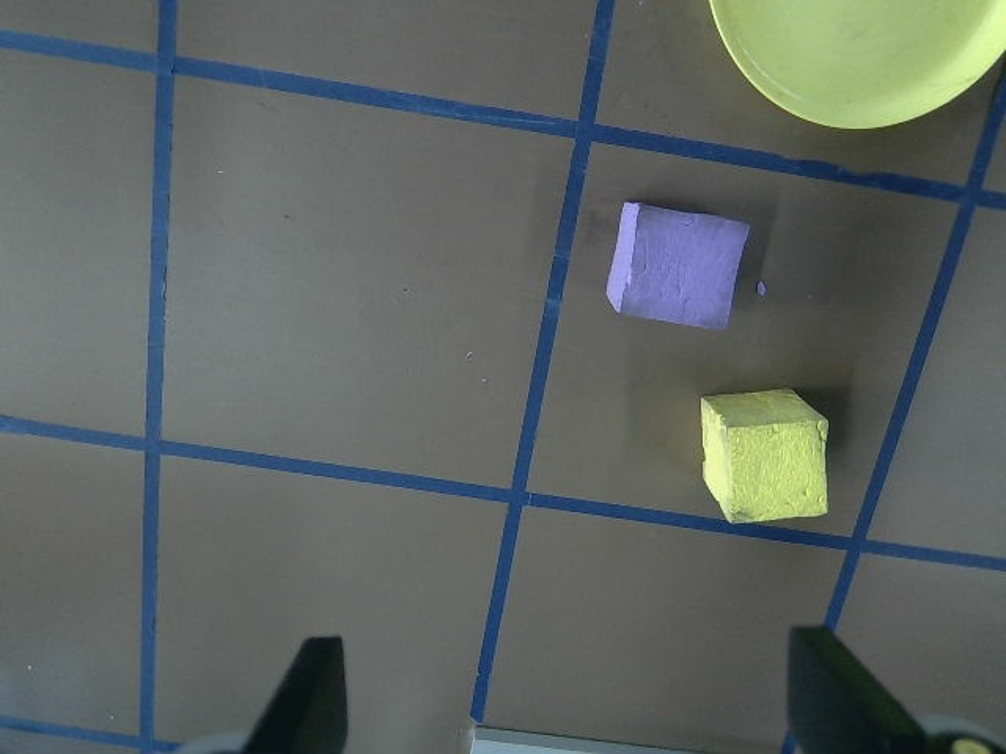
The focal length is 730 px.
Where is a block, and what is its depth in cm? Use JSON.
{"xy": [763, 439], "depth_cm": 41.5}
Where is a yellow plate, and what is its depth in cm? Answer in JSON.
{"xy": [846, 63], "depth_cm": 40.8}
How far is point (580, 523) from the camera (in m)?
0.500
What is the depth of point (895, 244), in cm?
44.5
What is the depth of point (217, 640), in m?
0.529
